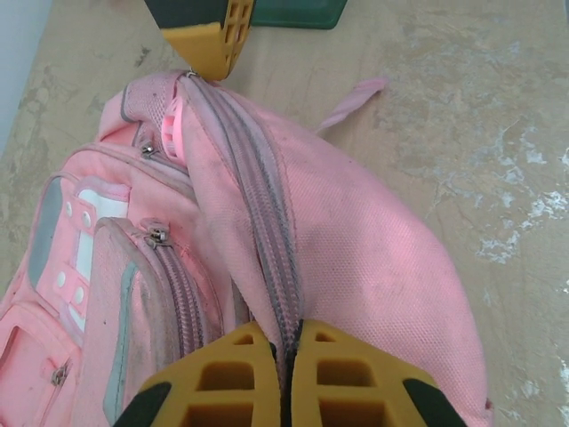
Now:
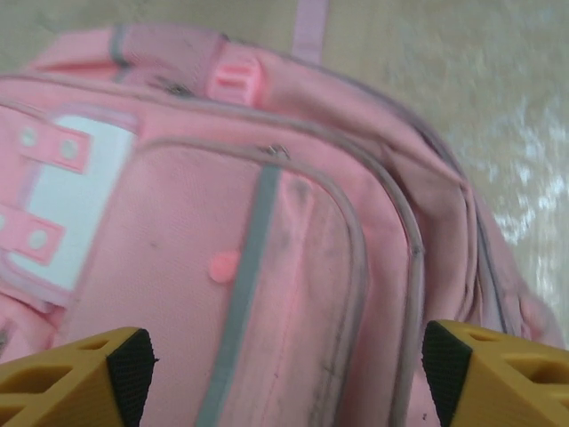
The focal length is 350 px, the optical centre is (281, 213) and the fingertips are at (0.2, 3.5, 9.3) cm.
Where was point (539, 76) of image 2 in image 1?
[513, 105]
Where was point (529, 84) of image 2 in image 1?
[504, 113]
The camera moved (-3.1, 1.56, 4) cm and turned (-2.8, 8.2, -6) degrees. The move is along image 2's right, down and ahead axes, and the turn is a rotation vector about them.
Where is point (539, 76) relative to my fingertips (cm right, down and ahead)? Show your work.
In image 1: (513, 105)
Lens distortion: small
Without the rotation = (513, 105) rotated by (2.8, -8.2, 6) degrees = (459, 116)
Shift in x = 459 - 539 = -80 px
Pixels from centre = 459 - 281 = 178 px
Depth = (focal length * move right - pixels from centre * move ahead) / shift = (350 * (-3.1) - 178 * 4) / (-80) = (-1085 - 712) / (-80) = -1797 / (-80) = 22.5 cm
Right of the camera ~ 16.9 cm
Down from the camera ~ -8.9 cm
Offset = (right, down, depth) - fingertips = (16.9, -8.9, 22.5) - (0.2, 3.5, 9.3) = (16.7, -12.4, 13.2) cm
Between the fingers? no
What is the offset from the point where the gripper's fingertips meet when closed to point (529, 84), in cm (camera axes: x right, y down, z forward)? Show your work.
In image 1: (504, 113)
Lens distortion: small
Without the rotation = (504, 113) rotated by (2.8, -8.2, 6) degrees = (451, 123)
Shift in x = 451 - 529 = -78 px
Pixels from centre = 451 - 281 = 170 px
Depth = (focal length * move right - pixels from centre * move ahead) / shift = (350 * (-3.1) - 170 * 4) / (-78) = (-1085 - 680) / (-78) = -1765 / (-78) = 22.6 cm
Right of the camera ~ 16.3 cm
Down from the camera ~ -8.5 cm
Offset = (right, down, depth) - fingertips = (16.3, -8.5, 22.6) - (0.2, 3.5, 9.3) = (16.1, -12.0, 13.3) cm
Between the fingers? no
